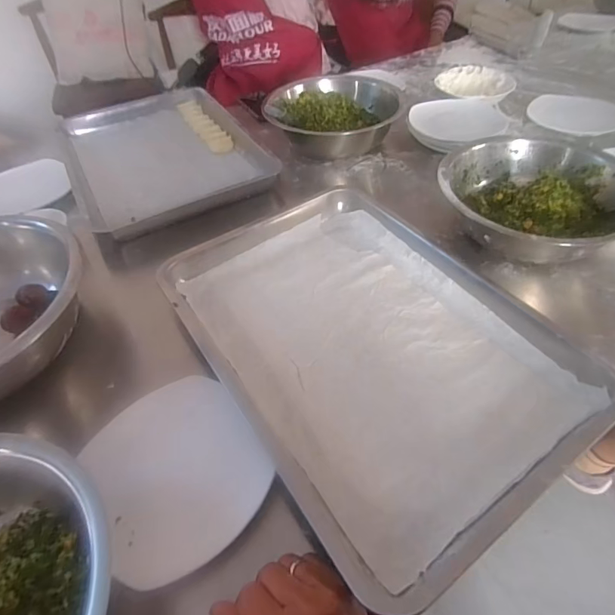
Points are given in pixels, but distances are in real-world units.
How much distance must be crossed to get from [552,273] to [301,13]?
3.834ft

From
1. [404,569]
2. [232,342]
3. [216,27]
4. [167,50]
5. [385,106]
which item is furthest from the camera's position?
[167,50]

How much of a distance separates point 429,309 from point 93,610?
1.489 feet

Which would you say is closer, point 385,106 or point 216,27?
point 385,106

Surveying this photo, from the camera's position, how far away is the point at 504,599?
860mm

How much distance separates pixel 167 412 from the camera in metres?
0.497

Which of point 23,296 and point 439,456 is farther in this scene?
point 23,296

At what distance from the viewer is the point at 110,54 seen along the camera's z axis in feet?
5.846

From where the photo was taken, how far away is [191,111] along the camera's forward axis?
101.0cm

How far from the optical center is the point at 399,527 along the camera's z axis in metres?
0.392

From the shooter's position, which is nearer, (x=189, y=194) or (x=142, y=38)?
(x=189, y=194)

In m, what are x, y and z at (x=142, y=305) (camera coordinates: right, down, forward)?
(-0.273, -0.006, 0.723)

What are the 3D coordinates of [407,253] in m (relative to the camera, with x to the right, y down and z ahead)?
(0.147, -0.080, 0.623)

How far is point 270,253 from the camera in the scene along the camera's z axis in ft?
2.176

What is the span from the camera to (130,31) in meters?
1.758

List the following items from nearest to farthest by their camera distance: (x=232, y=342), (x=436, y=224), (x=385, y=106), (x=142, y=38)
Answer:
(x=232, y=342), (x=436, y=224), (x=385, y=106), (x=142, y=38)

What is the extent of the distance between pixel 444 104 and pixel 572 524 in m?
0.938

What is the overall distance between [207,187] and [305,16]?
86.2 cm

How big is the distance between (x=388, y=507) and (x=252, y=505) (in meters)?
0.129

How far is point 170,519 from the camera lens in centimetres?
42.5

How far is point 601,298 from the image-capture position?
578 mm

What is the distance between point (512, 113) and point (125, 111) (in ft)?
2.946

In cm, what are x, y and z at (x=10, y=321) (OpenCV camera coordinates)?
(-39.8, 1.6, 59.1)
